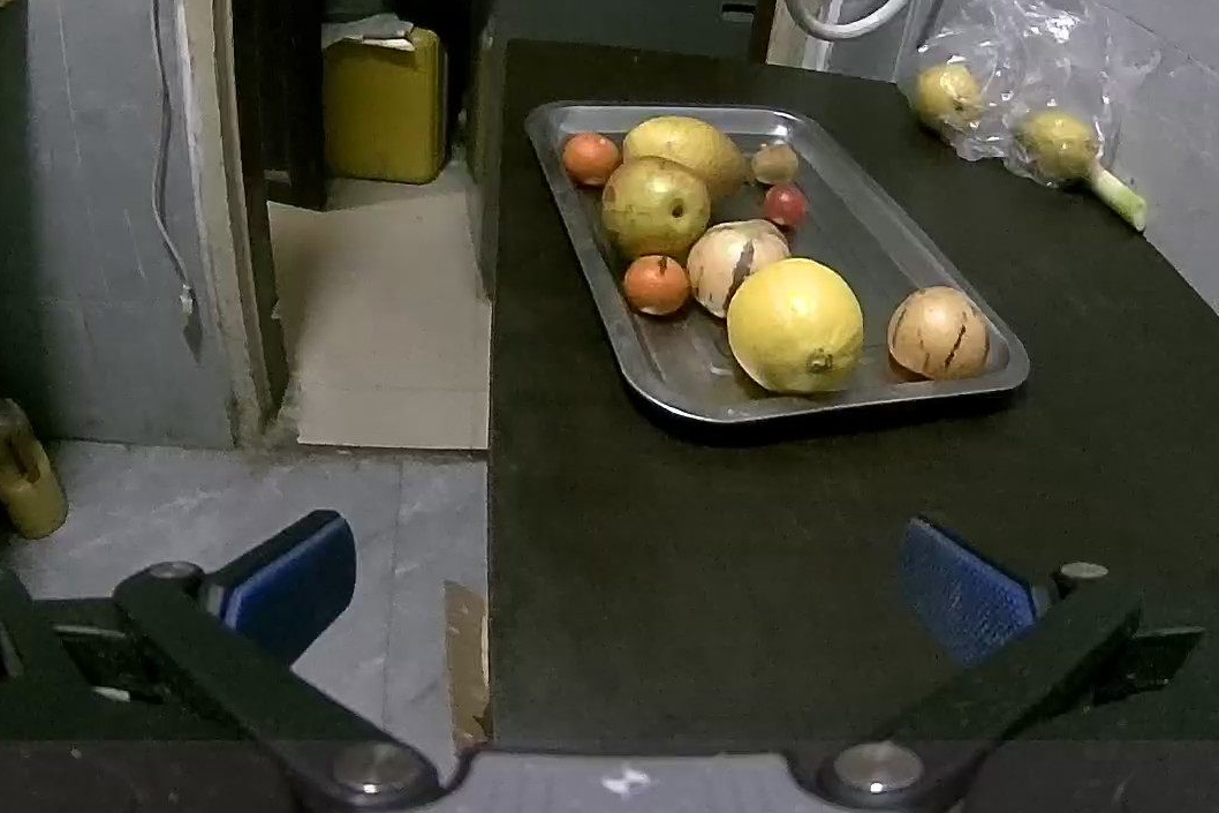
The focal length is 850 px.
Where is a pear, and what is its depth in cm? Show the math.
Location: (653, 206)
Edge pixels: (600, 208), (712, 211)
Size in the image = √((712 − 600)² + (211 − 208)²) = 112 px
Real size ≈ 5.2 cm
Depth = focal length × real size ÷ size in the image = 850 × 5.2 ÷ 112 = 39.5 cm
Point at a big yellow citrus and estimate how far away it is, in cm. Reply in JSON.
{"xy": [795, 324], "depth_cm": 33.2}
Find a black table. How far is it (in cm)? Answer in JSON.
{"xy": [737, 552], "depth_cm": 28.8}
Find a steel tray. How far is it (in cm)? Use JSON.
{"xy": [899, 224], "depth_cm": 47.8}
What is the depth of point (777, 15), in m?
1.01
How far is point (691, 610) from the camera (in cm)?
26.6
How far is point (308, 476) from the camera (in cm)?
121.2
